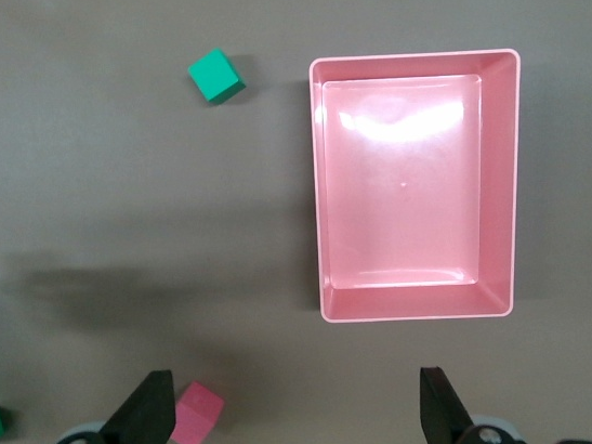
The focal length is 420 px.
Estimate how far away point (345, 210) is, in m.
0.605
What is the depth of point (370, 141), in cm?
58.7
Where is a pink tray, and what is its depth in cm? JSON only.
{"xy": [415, 132], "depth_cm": 58.3}
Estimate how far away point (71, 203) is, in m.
0.617
